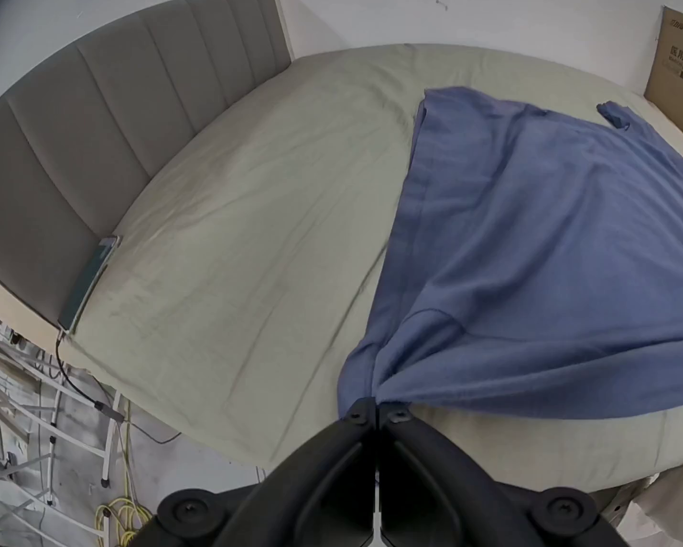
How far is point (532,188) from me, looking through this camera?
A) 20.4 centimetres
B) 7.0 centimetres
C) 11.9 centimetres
A
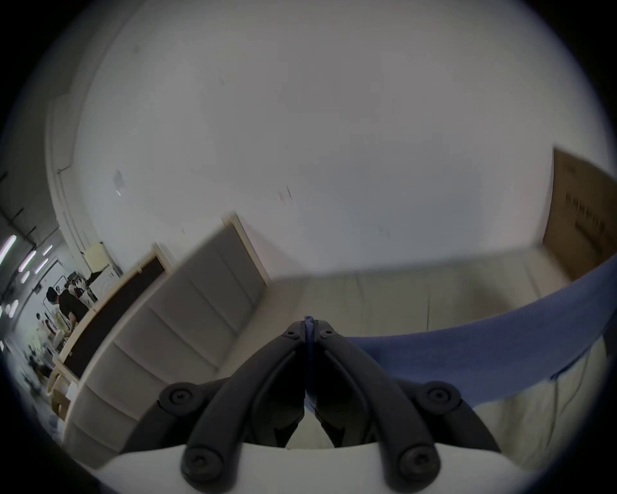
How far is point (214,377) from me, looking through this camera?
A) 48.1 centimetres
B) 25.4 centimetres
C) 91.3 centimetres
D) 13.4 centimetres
A
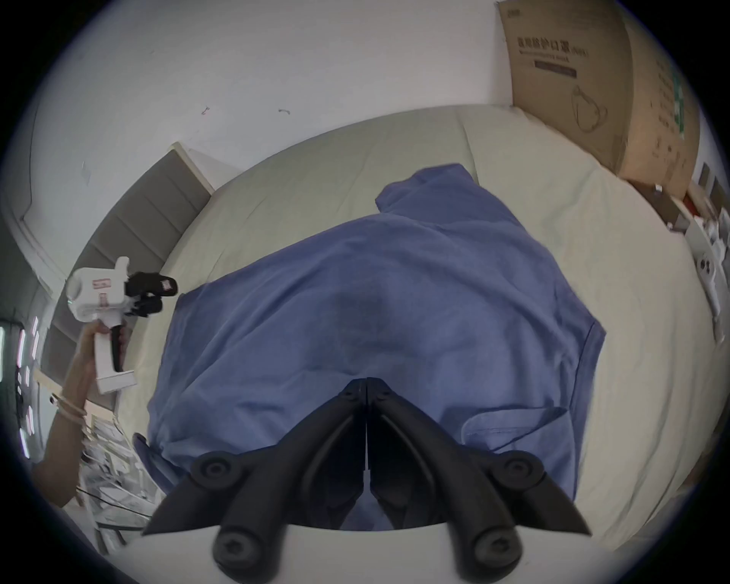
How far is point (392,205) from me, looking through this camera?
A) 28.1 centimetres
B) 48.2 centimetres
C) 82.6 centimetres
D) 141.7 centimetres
A
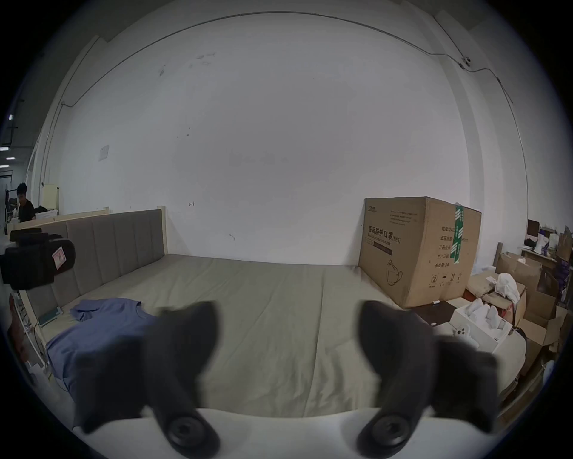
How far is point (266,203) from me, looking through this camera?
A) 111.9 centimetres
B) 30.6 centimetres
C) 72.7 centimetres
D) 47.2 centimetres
A
